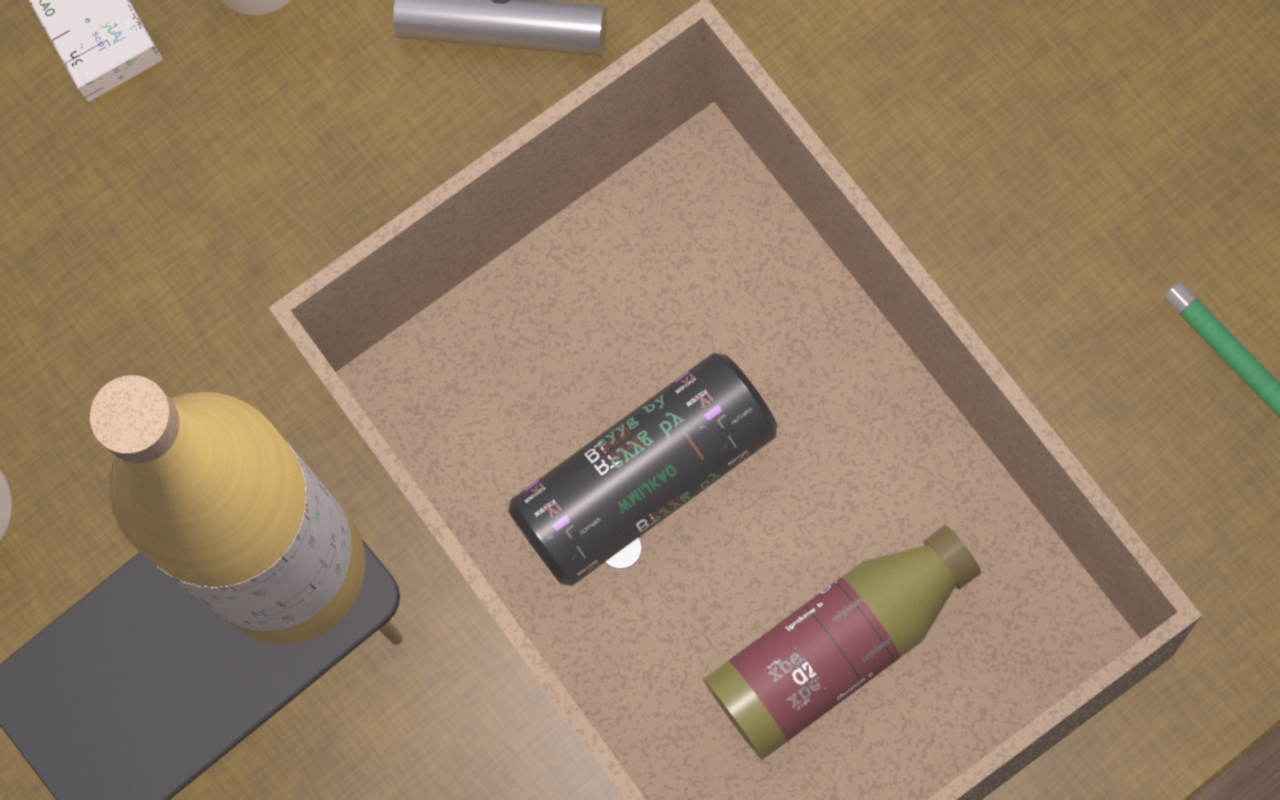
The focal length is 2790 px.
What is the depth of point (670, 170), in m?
1.460
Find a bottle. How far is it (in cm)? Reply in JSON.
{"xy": [839, 640], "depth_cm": 134.3}
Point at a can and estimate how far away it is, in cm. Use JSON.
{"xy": [643, 468], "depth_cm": 136.8}
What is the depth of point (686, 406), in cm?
137.4
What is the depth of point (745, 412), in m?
1.373
